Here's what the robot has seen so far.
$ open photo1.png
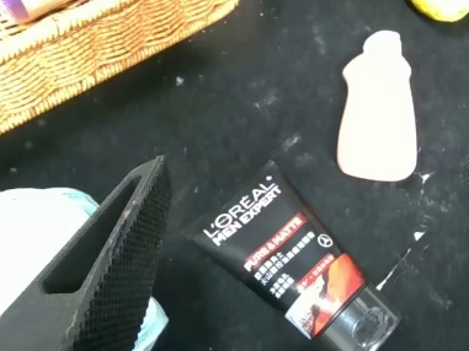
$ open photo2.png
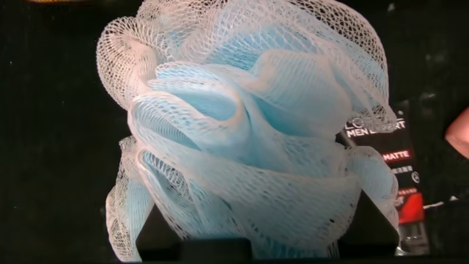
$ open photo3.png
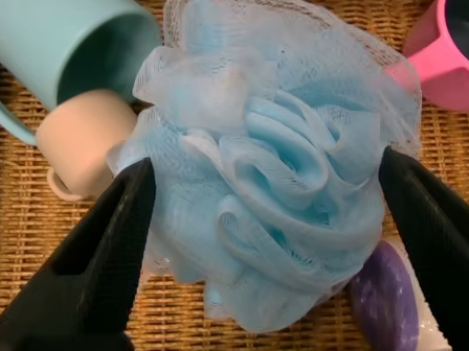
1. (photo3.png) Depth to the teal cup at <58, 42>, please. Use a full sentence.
The distance between the lens and the teal cup at <58, 42> is 6.3 inches.
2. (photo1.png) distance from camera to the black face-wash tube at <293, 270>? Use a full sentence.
From the lens, the black face-wash tube at <293, 270> is about 8.7 inches away.
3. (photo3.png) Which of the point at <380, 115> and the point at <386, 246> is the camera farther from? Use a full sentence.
Depth comparison of the point at <380, 115> and the point at <386, 246>: the farther is the point at <386, 246>.
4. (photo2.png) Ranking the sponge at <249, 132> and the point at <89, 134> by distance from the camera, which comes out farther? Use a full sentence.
Of the sponge at <249, 132> and the point at <89, 134>, the one sitting further away is the point at <89, 134>.
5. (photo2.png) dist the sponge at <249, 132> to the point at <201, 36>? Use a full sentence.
Taking depth into account, the sponge at <249, 132> and the point at <201, 36> are 1.6 inches apart.
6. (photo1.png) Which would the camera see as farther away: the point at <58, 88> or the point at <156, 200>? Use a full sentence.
Between the point at <58, 88> and the point at <156, 200>, the one lying at greater depth is the point at <58, 88>.
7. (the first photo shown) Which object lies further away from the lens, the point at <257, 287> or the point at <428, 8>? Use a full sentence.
For the point at <257, 287> versus the point at <428, 8>, the deeper object is the point at <428, 8>.
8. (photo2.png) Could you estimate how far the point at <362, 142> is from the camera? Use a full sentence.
From the lens, the point at <362, 142> is about 8.2 inches away.
